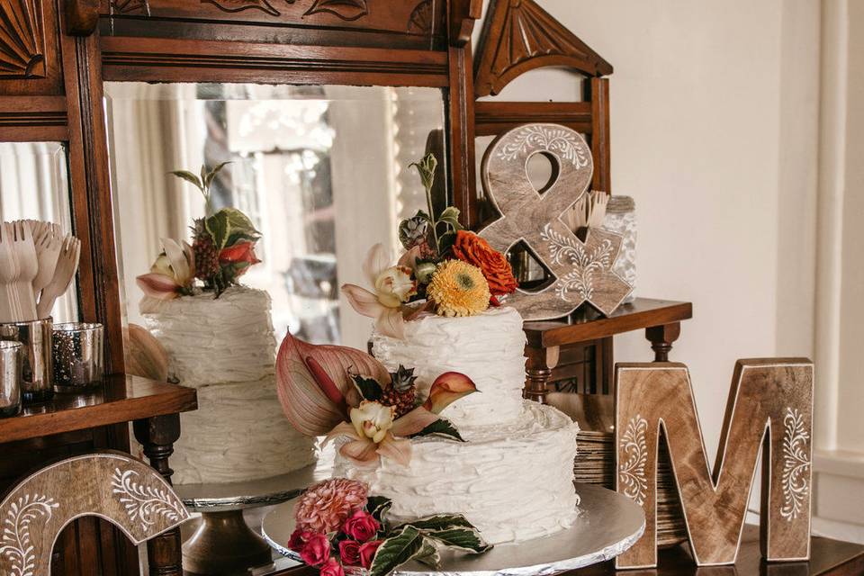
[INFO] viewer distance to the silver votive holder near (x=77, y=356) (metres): 1.52
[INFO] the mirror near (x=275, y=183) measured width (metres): 0.37
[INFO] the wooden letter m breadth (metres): 0.25
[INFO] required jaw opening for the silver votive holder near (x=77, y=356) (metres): 0.07
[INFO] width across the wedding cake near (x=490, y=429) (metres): 0.24
